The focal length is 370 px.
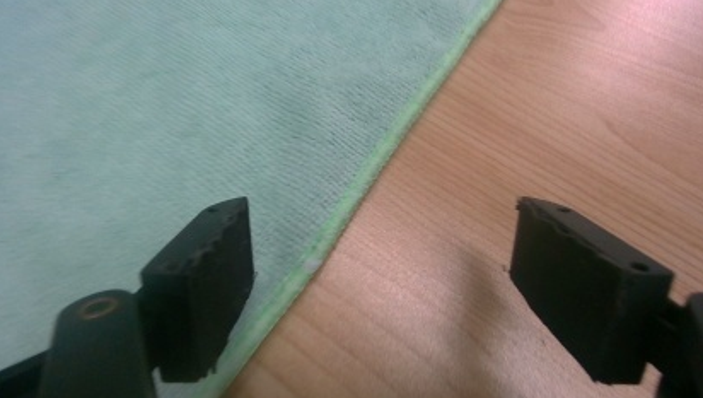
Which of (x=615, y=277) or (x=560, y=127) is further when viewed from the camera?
(x=560, y=127)

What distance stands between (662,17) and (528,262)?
0.532ft

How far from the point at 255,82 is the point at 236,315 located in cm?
9.9

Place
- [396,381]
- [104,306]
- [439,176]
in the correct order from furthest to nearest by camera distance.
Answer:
[439,176] > [396,381] > [104,306]

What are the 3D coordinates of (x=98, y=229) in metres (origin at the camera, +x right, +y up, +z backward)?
(-0.084, -0.010, -0.121)

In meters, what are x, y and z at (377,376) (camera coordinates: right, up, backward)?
(0.008, -0.050, -0.105)

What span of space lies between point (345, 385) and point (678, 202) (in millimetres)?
130

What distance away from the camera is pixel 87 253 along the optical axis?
11.8 cm

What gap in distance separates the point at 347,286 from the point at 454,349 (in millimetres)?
37

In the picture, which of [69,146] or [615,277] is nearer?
[615,277]

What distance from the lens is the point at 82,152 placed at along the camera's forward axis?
133mm

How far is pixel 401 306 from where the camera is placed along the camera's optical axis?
0.113 metres

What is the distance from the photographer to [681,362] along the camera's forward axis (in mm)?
59

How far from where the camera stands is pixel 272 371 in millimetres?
105

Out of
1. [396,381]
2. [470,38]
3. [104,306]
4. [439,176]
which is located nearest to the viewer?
[104,306]

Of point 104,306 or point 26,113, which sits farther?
point 26,113

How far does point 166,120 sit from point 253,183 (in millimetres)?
45

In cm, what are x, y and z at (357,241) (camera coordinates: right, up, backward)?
(0.2, -1.4, -12.1)

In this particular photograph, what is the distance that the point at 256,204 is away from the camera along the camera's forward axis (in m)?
0.126

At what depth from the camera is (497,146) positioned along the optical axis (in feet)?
0.453

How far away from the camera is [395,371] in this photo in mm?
105

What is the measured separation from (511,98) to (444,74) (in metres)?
0.028

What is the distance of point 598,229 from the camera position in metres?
0.076
